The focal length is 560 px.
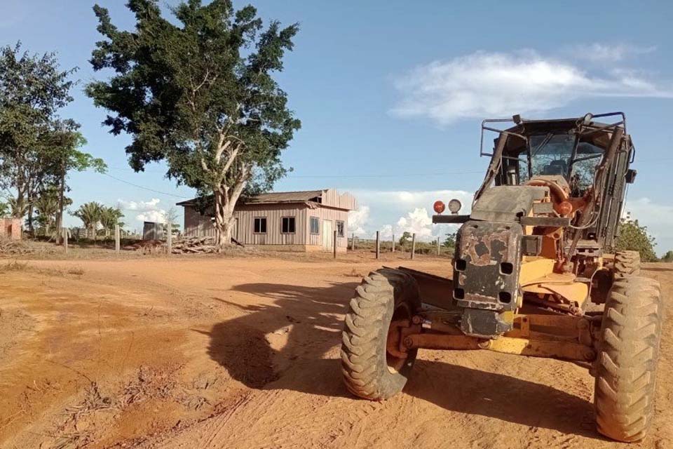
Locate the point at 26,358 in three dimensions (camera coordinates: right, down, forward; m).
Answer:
(-4.33, 1.87, 7.83)

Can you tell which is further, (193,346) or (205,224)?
(205,224)

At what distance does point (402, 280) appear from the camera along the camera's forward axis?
218 inches

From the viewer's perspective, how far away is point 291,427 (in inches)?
205

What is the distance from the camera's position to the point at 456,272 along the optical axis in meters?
4.61

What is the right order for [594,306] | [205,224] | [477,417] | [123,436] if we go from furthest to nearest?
[205,224]
[594,306]
[123,436]
[477,417]

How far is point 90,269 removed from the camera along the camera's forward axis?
17.4m

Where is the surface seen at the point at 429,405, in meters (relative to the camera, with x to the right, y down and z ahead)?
(0.90, 1.75, 5.42)

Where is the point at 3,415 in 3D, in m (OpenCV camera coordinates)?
(-3.88, 2.22, 6.52)

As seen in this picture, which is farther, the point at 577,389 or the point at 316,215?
the point at 316,215

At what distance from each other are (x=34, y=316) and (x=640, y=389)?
929 centimetres

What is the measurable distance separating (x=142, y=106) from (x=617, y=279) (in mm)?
28579

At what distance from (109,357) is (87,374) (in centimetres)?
55

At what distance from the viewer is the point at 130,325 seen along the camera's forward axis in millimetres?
9242

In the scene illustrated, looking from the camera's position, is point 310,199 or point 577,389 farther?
point 310,199

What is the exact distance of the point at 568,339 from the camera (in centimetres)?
487

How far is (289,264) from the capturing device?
24422 millimetres

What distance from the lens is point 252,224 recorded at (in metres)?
36.3

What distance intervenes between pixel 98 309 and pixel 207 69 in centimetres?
2121

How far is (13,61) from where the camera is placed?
32.5 meters

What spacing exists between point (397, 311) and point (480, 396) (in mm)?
1160

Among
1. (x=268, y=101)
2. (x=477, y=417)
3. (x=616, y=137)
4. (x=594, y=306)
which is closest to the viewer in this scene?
(x=477, y=417)

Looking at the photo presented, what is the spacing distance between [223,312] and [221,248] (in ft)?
63.6
